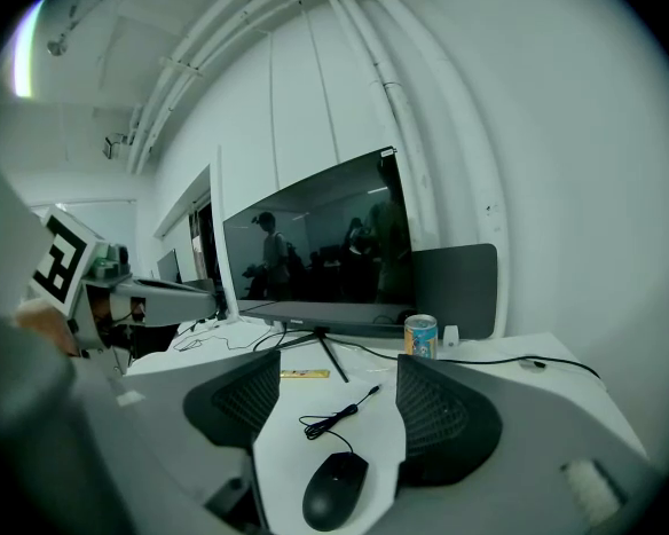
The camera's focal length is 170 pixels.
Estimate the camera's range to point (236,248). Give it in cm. Roughly 54.8 cm from the viewpoint.
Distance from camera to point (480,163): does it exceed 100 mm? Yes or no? Yes
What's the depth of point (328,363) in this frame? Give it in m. Approximately 0.410 m.
